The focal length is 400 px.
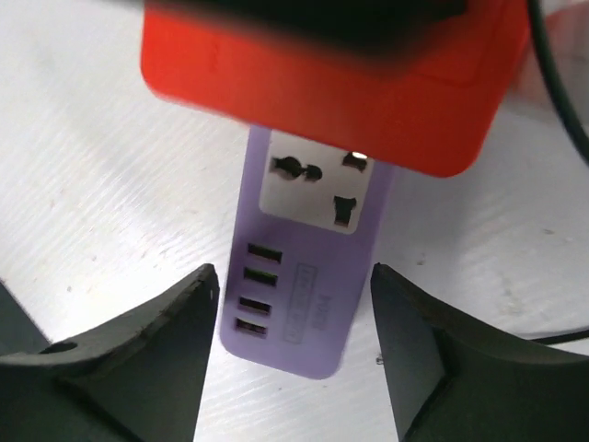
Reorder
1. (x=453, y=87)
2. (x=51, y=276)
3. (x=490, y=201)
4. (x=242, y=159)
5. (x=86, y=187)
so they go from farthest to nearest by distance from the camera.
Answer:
(x=51, y=276)
(x=86, y=187)
(x=242, y=159)
(x=490, y=201)
(x=453, y=87)

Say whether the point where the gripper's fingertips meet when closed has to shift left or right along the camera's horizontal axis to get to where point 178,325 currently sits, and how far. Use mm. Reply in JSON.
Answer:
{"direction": "left", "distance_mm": 29}

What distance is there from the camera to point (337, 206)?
124 millimetres

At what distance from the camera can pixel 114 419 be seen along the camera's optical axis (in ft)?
0.213

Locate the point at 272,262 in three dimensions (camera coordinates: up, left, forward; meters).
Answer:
(-0.014, 0.007, 0.133)

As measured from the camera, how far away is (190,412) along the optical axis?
0.110 m

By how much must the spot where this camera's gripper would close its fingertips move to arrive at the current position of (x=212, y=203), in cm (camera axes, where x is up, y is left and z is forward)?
(2.7, 3.7, 2.9)

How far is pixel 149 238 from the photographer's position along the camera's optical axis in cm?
19.3

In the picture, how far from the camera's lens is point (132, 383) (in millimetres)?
72

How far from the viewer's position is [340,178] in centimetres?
12.0

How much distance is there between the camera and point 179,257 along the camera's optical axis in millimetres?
192

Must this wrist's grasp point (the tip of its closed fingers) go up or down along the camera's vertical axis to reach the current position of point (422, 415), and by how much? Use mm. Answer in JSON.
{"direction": "down", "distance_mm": 24}

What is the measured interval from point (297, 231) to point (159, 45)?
0.075 metres

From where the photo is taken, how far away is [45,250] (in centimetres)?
21.4

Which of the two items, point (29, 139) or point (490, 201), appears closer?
point (490, 201)

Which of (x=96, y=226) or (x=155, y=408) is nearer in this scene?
(x=155, y=408)

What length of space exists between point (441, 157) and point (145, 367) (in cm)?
6.6

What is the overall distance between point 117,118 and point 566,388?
7.30 inches

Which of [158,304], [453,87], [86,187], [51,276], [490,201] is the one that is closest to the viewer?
[453,87]

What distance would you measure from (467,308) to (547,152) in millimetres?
67

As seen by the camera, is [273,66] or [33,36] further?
[33,36]

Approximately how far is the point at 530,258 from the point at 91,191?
196 millimetres

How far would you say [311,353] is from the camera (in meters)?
0.142

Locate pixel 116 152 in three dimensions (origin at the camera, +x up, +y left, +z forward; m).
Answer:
(0.032, 0.082, 0.184)

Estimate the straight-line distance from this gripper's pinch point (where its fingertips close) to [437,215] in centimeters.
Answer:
5.9

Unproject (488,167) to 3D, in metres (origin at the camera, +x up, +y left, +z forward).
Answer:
(0.020, -0.071, 0.143)

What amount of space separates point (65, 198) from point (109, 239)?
0.099 feet
